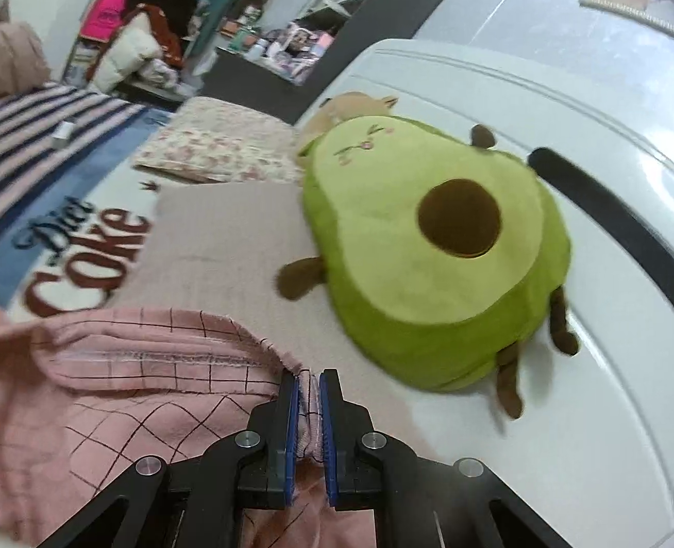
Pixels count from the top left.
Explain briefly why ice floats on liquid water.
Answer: Ice floats because water expands as it freezes, making ice less dense than liquid water.
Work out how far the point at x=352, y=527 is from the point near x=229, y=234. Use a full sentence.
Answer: The distance separating the point at x=352, y=527 and the point near x=229, y=234 is roughly 292mm.
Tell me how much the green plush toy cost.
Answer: The photo doesn't show what the plush toy cost, so I can't tell.
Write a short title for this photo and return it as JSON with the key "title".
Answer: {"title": "Gripper Holding Pink Checked Fabric Near an Avocado Plush"}
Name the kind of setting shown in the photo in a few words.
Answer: An indoor room, apparently a bedroom
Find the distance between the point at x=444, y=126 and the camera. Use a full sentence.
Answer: The distance from the camera to the point at x=444, y=126 is 565mm.
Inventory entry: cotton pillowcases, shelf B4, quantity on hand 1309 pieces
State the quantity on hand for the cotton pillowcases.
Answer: 1309 pieces
